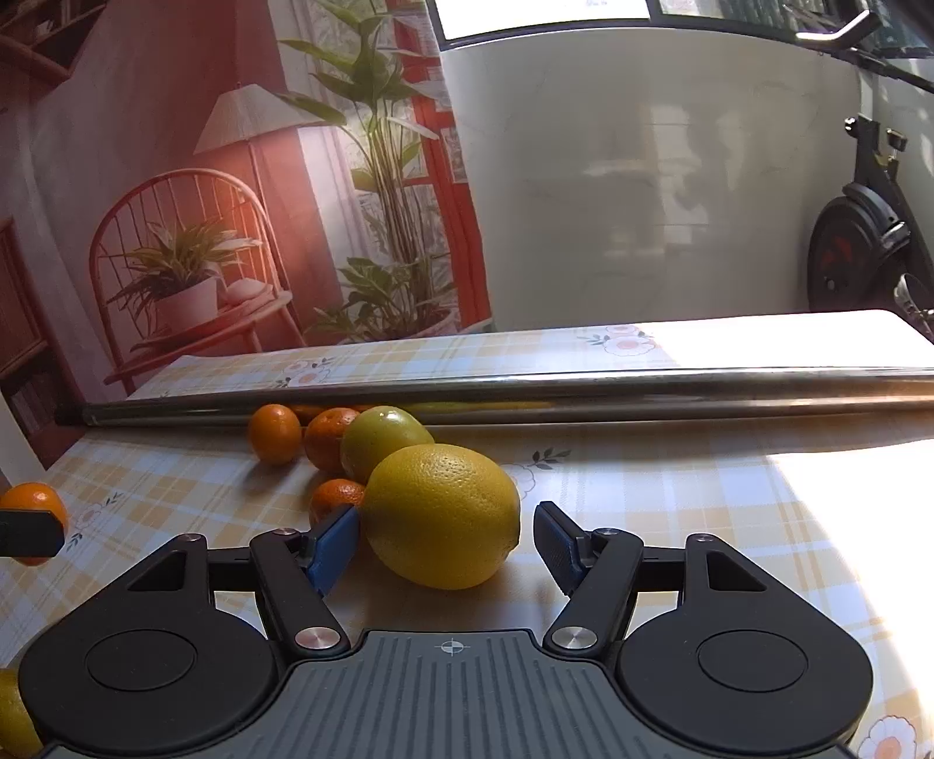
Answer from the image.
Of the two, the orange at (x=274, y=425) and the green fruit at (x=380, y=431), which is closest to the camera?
the green fruit
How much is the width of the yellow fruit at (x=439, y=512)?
about 0.052 metres
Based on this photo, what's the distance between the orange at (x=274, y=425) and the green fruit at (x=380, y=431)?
about 0.093 metres
